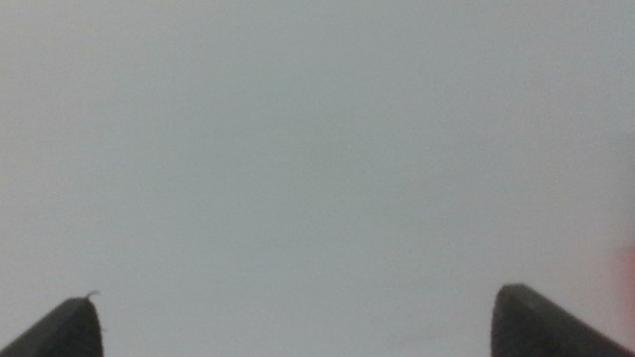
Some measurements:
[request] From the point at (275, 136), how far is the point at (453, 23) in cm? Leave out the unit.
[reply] 9.1
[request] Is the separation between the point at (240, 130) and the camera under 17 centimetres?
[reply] no
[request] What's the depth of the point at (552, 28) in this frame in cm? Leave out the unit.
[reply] 28.0
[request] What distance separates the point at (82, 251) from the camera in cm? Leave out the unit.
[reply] 28.9
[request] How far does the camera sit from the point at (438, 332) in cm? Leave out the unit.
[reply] 27.7
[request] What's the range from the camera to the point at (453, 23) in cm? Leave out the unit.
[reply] 28.2
